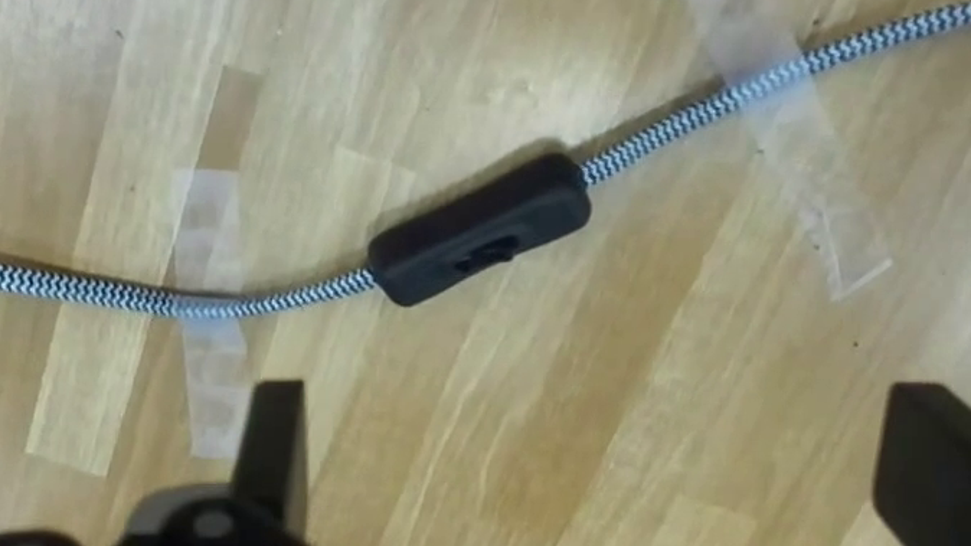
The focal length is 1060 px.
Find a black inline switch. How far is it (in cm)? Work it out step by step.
Location: (525, 209)
Opposite edges: (374, 278), (584, 181)
Size in the image = √((584 − 374)² + (278 − 181)²) = 231 px
Actual size ≈ 5.8 cm
Distance = focal length × actual size / size in the image = 1060 × 5.8 / 231 = 26.6 cm
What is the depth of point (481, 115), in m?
0.271
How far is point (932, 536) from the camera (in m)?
0.145
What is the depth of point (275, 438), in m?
0.136
